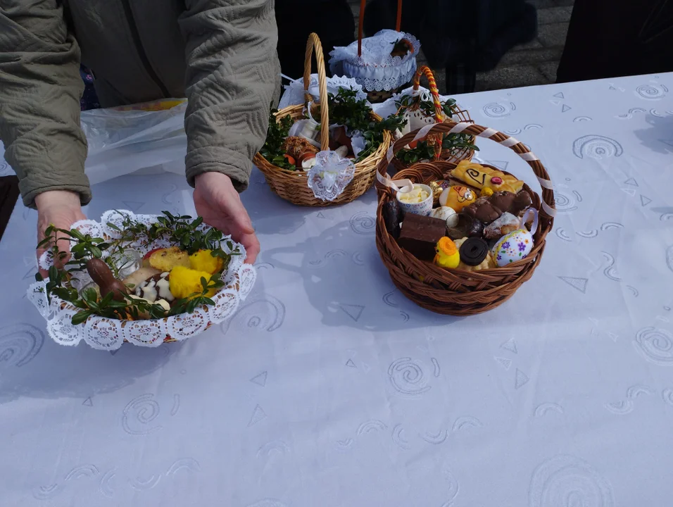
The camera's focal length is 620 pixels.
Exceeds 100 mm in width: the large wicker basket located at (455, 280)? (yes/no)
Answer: Yes.
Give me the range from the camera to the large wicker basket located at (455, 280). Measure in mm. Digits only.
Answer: 829
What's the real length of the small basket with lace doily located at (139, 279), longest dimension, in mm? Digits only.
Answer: 301
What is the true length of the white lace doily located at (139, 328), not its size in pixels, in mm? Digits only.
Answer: 277
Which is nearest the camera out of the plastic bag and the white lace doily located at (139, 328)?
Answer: white lace doily
